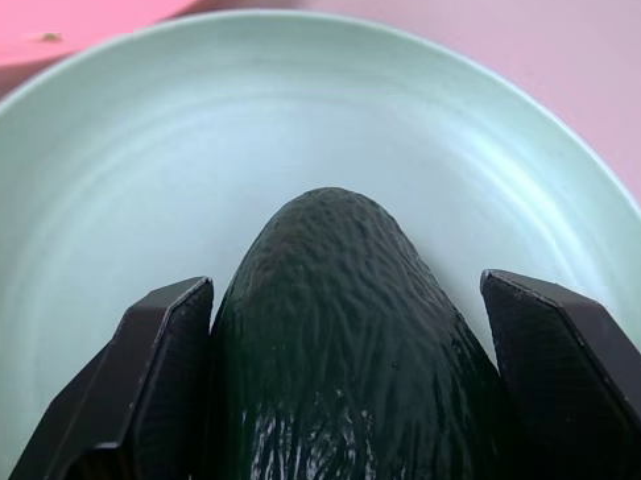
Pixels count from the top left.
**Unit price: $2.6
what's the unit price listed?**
The unit price is $2.6.

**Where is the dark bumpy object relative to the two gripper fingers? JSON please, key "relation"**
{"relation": "between the two gripper fingers"}

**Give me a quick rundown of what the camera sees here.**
A dark green, shiny, wrinkly-skinned object with a rounded tip sits between two black gripper fingers. Behind it is a round pale mint plate on a pink surface. Part of a brighter pink item shows in the top left corner.

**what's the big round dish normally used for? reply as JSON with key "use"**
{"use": "holding or serving food"}

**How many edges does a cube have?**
A cube has 12 edges.

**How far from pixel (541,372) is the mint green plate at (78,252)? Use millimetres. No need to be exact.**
109 millimeters

